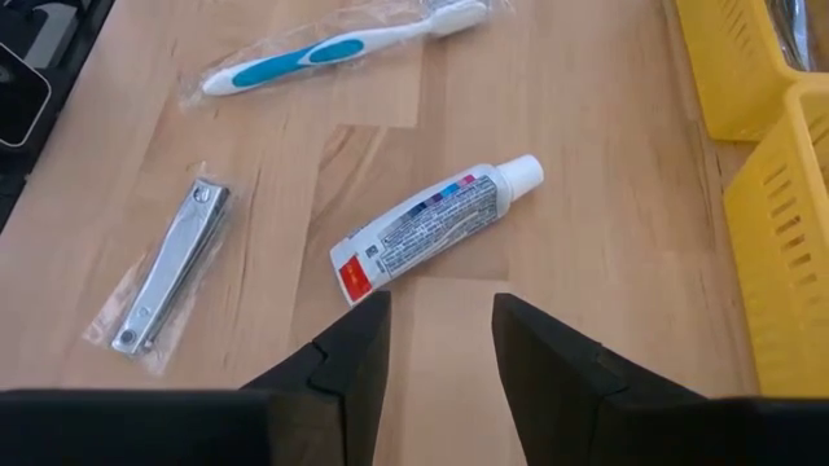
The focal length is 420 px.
If the camera wanted to lean toward the wrapped nail clipper, which way would it lean, right or left?
Left

If this photo were cropped to just its right half, would most of the wrapped nail clipper survive the crop?
No

